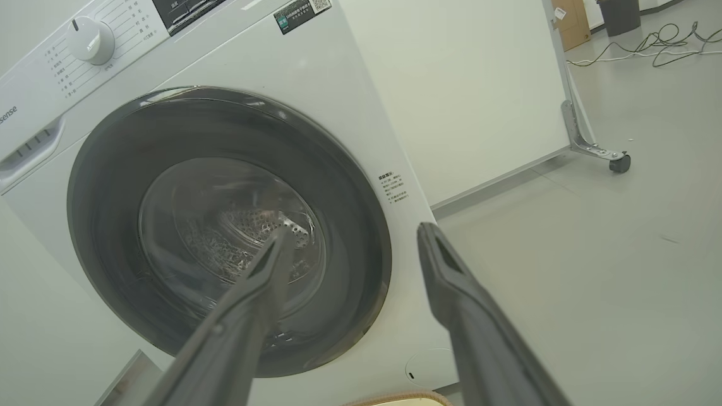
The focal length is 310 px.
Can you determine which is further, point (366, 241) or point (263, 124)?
point (366, 241)

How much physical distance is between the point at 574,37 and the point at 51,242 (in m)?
3.664

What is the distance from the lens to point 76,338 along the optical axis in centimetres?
107.1

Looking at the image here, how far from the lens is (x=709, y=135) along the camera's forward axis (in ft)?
2.960

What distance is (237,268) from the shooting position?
1.826 feet

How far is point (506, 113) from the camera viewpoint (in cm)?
105.5

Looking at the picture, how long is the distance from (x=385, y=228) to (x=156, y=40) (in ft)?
1.212

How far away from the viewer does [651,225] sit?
0.741m

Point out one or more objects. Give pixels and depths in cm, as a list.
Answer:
- door [106, 189]: 42.3 cm

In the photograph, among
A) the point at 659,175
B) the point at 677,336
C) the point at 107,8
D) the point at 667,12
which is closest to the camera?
the point at 107,8

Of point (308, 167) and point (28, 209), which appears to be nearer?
point (308, 167)

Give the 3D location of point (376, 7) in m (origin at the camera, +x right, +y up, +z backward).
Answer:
(0.045, 0.584, -0.916)

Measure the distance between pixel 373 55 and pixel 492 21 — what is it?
38.3 centimetres

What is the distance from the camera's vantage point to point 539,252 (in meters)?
0.838

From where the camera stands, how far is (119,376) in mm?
1154

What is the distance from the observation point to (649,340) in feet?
1.772

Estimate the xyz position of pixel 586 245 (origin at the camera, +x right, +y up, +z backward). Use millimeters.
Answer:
(562, -106, -784)

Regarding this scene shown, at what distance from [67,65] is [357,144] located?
0.391 m
